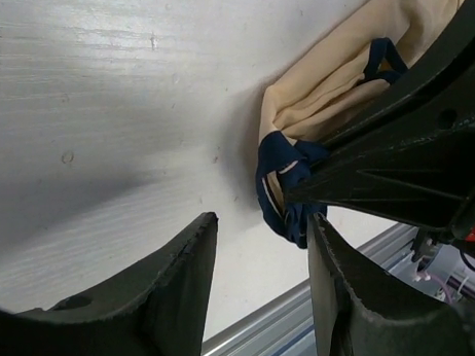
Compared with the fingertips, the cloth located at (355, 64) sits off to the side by 4.4 cm to the right.
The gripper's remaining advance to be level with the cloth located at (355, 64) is 8.6 cm.
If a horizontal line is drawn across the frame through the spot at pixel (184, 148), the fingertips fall below it.
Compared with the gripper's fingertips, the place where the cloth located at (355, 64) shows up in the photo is higher.
